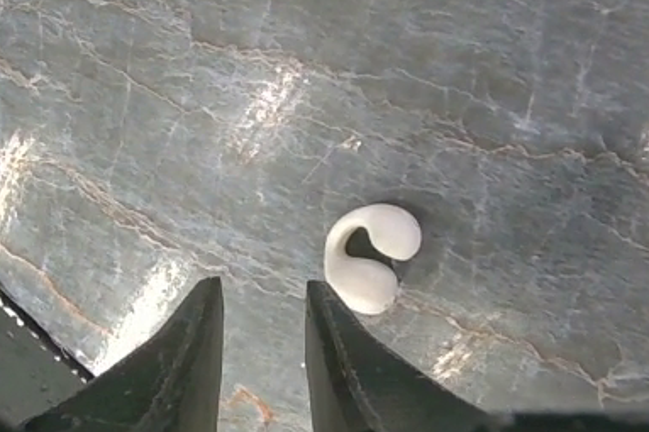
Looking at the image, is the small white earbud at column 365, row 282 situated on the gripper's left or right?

right

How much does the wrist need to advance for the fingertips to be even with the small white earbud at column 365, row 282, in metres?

around 0.011 metres

